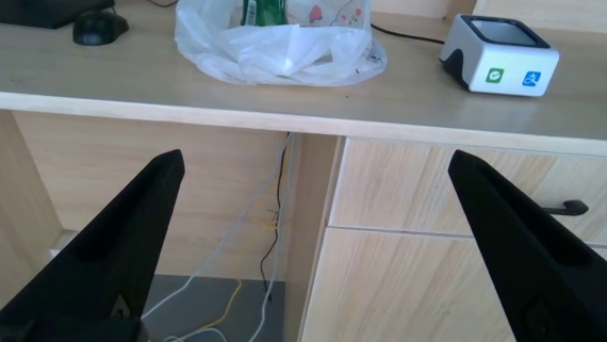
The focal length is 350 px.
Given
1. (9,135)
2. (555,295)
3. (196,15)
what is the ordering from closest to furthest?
(555,295) < (196,15) < (9,135)

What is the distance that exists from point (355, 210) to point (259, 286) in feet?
2.782

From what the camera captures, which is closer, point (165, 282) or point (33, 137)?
point (33, 137)

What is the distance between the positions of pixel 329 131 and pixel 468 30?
0.763 feet

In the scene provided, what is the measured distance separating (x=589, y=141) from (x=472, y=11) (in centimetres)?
39.6

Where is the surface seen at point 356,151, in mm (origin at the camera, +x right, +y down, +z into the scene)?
(52, -18, 348)

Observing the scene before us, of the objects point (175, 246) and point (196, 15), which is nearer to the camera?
point (196, 15)

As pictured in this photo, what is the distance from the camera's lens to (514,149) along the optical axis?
1.141ft

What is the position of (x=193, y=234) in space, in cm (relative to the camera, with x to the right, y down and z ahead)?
(-34.2, 20.0, 106.4)

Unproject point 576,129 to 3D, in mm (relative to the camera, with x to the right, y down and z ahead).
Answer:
(275, -42, 355)

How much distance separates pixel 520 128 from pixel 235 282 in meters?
1.008

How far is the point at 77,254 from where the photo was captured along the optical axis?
0.252 ft

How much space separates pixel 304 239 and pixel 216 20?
37.7 centimetres

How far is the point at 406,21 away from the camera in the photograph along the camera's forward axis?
650mm

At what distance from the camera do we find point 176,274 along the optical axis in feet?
3.903

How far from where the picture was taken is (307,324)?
54.4cm

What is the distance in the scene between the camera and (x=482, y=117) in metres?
0.358

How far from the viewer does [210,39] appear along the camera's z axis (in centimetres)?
36.8

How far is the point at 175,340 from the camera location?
1.029m

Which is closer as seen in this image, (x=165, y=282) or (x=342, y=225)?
(x=342, y=225)

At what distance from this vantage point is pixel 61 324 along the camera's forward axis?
61 millimetres

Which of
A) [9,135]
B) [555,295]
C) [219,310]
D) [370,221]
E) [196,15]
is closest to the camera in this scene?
[555,295]

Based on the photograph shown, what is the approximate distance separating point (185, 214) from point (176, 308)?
1.061ft
